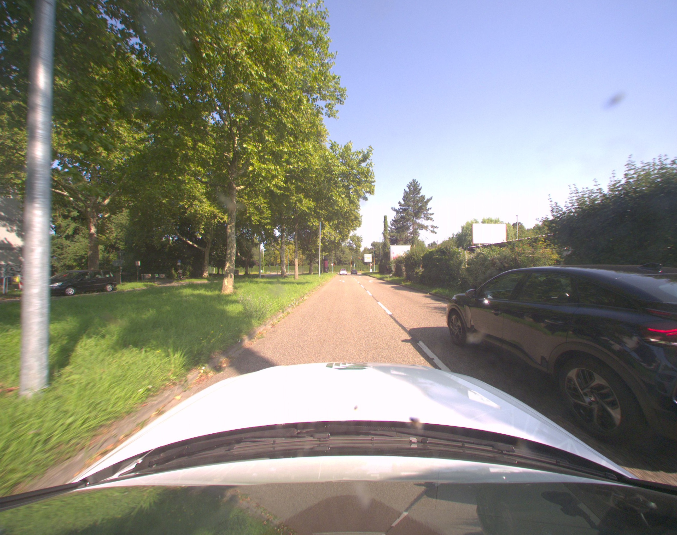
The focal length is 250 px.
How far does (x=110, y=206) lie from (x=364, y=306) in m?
26.7

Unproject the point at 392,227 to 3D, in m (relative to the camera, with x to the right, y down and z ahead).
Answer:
(11.51, -9.01, 59.37)

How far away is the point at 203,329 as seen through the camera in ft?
17.9

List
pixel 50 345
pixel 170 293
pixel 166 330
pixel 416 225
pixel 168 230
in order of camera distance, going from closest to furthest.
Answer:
pixel 50 345
pixel 166 330
pixel 170 293
pixel 168 230
pixel 416 225

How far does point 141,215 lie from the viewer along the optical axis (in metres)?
33.6

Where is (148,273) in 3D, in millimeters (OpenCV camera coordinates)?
(-31696, 1197, 41281)

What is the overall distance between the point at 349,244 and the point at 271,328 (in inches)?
2521

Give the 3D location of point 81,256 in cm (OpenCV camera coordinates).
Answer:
(-4183, -156, 4043)

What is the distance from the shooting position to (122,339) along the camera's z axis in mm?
4196

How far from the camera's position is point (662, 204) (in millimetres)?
4592

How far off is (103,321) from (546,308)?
303 inches

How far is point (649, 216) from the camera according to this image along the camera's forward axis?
4.76m

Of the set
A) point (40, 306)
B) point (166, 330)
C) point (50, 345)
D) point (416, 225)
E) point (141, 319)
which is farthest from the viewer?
point (416, 225)

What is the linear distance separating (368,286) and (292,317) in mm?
12862

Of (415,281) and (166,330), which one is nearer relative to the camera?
(166,330)

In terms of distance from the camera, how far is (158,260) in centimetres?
4338

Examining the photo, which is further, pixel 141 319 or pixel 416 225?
pixel 416 225

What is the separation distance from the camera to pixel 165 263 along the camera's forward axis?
1628 inches

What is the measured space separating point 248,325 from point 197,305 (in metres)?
2.96

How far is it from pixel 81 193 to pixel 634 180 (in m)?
11.1

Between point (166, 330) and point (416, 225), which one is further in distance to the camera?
point (416, 225)

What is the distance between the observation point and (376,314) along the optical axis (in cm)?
838

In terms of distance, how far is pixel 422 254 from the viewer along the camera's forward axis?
2181 centimetres
